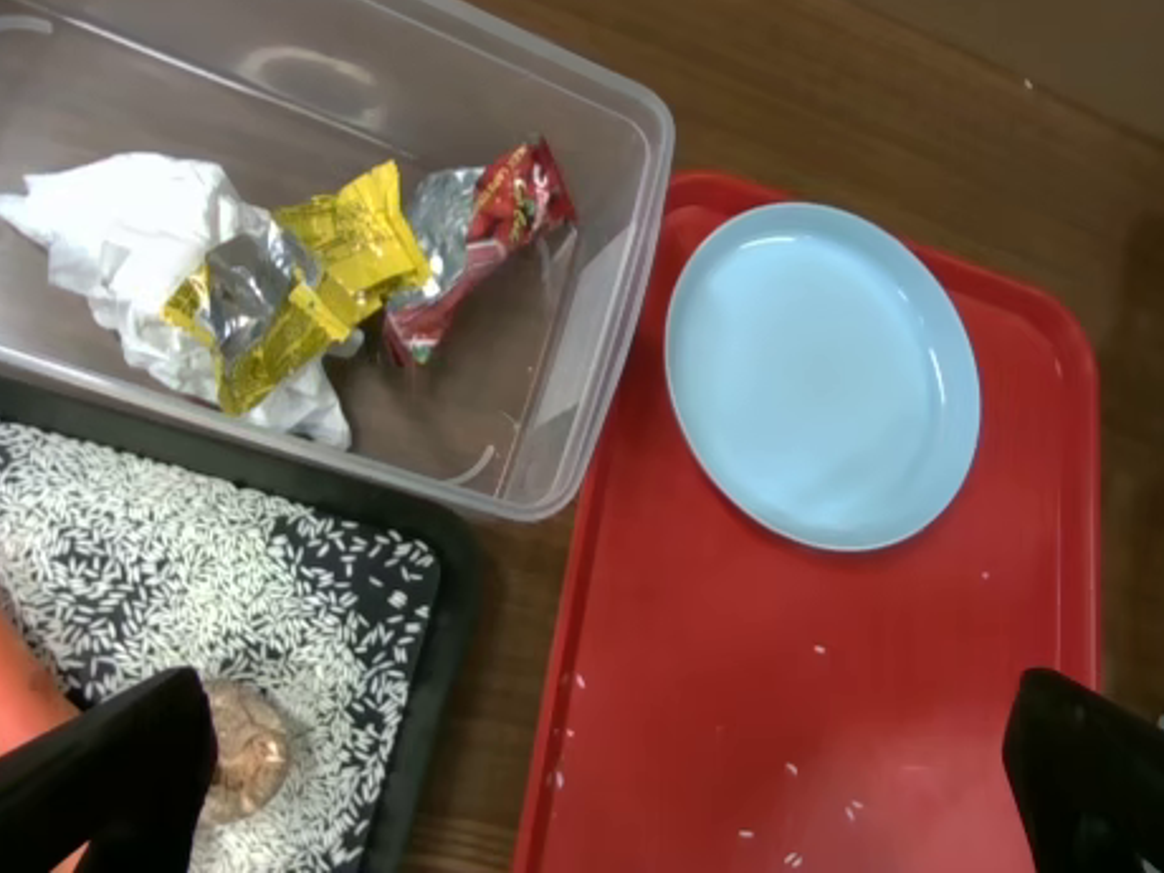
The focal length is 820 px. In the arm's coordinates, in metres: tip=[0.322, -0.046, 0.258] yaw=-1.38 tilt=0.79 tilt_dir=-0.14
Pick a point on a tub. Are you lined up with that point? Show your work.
Tub: at (616, 216)
Where the gripper would land if it went straight down: (409, 669)
Gap right in the image ≈ 0.068 m
Gap up in the image ≈ 0.190 m
Image right, in the arm's axes = (cos(yaw), sin(yaw)) = (cos(-1.38), sin(-1.38)) = (0.190, -0.982)
Image up, in the arm's axes = (-sin(yaw), cos(yaw)) = (0.982, 0.190)
Move = gap right × image right + gap up × image up = 0.068 × (0.190, -0.982) + 0.190 × (0.982, 0.190) = (0.200, -0.031) m
New position = tip + move = (0.322, -0.046) + (0.200, -0.031) = (0.522, -0.077) m
Distance to move = √(0.200² + (-0.031)²) = 0.202 m
Lined up (within 0.02 m)? 0.202 ≥ 0.02, so no
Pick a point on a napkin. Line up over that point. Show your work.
Napkin: at (125, 229)
Where the gripper would land if it went straight down: (409, 669)
Gap right in the image ≈ -0.123 m
Gap up in the image ≈ 0.163 m
Image right, in the arm's axes = (cos(yaw), sin(yaw)) = (cos(-1.38), sin(-1.38)) = (0.190, -0.982)
Image up, in the arm's axes = (-sin(yaw), cos(yaw)) = (0.982, 0.190)
Move = gap right × image right + gap up × image up = -0.123 × (0.190, -0.982) + 0.163 × (0.982, 0.190) = (0.137, 0.152) m
New position = tip + move = (0.322, -0.046) + (0.137, 0.152) = (0.459, 0.106) m
Distance to move = √(0.137² + 0.152²) = 0.205 m
Lined up before moving (within 0.02 m)? 0.205 ≥ 0.02, so no
